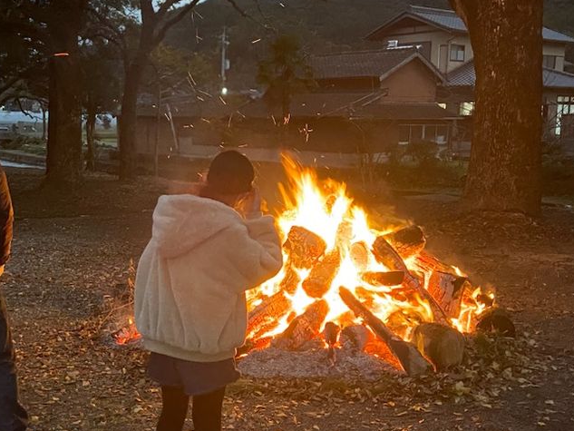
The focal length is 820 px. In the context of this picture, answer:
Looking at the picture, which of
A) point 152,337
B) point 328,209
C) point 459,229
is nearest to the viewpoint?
point 152,337

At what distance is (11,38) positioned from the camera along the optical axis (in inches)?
755

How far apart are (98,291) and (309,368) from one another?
3674 mm

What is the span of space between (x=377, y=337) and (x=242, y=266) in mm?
3055

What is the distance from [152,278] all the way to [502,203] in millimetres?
10857

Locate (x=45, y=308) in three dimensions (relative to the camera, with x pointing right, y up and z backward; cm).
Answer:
(-245, -95, -818)

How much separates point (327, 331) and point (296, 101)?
33.7 metres

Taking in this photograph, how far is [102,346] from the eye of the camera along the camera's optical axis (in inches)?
267

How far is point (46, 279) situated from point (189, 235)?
21.9 ft

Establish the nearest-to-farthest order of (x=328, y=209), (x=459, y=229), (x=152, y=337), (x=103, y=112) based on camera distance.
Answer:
(x=152, y=337), (x=328, y=209), (x=459, y=229), (x=103, y=112)

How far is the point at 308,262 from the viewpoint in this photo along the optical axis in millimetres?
6698

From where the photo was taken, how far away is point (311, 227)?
279 inches

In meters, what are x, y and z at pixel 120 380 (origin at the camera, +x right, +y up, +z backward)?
(-1.23, -1.22, -5.95)

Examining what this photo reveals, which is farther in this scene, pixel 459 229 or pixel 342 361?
pixel 459 229

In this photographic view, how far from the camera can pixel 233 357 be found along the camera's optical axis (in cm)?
368

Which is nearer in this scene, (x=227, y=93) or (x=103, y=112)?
(x=103, y=112)

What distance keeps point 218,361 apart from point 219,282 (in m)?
0.36

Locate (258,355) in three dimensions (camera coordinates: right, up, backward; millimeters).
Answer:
(-219, -1083, -6282)

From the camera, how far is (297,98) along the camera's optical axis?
39.7 m

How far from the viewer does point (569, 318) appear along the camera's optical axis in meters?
7.99

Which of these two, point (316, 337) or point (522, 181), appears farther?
point (522, 181)

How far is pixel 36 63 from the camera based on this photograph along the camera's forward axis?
22.3 meters

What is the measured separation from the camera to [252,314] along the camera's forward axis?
257 inches
